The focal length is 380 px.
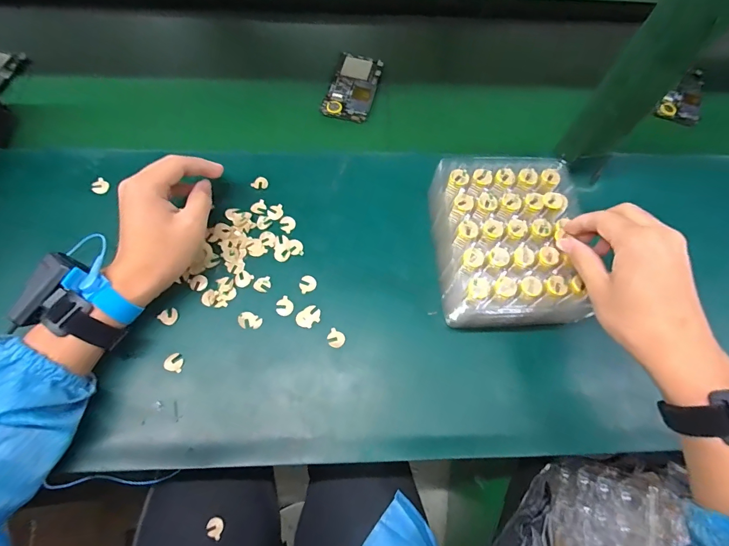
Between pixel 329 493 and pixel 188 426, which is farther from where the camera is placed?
pixel 329 493

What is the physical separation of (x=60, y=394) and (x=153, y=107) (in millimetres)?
449

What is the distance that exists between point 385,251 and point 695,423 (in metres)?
0.295

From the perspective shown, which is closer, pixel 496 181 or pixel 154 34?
pixel 496 181

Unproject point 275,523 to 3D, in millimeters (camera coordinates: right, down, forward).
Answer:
(-114, 323, 478)

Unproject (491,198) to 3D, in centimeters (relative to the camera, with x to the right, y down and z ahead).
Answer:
(13.3, -7.8, 39.2)

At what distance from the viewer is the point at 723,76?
1245mm

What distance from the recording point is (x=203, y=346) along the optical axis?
0.385 m

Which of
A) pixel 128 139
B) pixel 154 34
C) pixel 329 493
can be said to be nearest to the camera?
pixel 329 493

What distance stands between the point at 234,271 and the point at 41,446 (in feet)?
0.716

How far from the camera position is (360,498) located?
493mm

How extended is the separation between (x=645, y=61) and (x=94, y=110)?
0.685 meters

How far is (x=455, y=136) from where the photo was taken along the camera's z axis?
530 mm

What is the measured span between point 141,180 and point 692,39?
488 mm

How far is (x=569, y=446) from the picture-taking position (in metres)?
0.358

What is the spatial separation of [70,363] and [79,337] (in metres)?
0.023

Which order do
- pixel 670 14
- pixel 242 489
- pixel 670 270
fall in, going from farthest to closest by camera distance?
1. pixel 242 489
2. pixel 670 14
3. pixel 670 270

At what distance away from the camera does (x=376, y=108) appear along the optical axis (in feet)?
1.756

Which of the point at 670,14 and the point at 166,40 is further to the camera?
the point at 166,40

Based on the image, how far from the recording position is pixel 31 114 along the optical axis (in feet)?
1.721

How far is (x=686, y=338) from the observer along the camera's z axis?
0.262m

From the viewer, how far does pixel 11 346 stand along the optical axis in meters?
0.324

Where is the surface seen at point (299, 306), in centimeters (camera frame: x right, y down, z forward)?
(-6.9, 3.6, 40.3)
